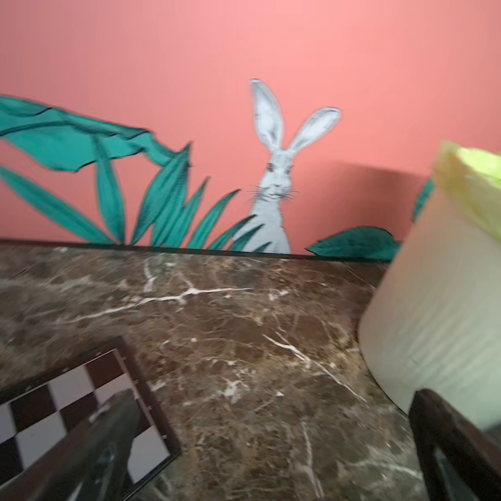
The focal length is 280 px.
<question>What two moves in the plane perpendicular to the gripper's axis would put the TCP in line with the checkerboard card seen at x=26, y=425?</question>
<answer>Adjust 0.219 metres to the left and 0.165 metres down.</answer>
<question>How much farther forward along the tool axis is the checkerboard card seen at x=26, y=425 than the fingertips?</question>
<answer>I'd say 0.095 metres.</answer>
